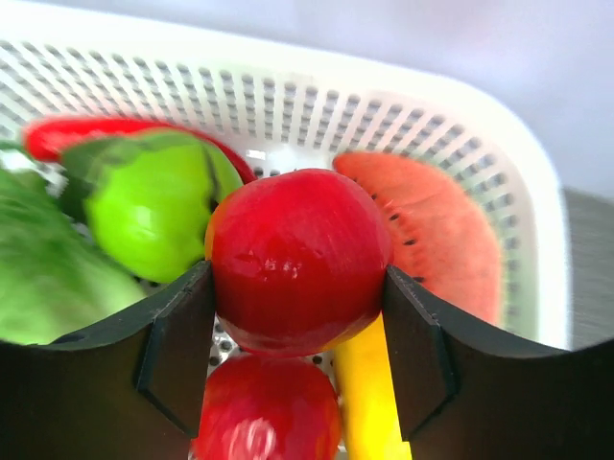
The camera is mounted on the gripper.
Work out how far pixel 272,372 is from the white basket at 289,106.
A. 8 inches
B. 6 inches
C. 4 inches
B

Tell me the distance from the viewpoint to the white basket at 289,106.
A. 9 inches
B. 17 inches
A

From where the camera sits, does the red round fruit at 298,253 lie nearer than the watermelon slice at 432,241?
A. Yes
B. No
A

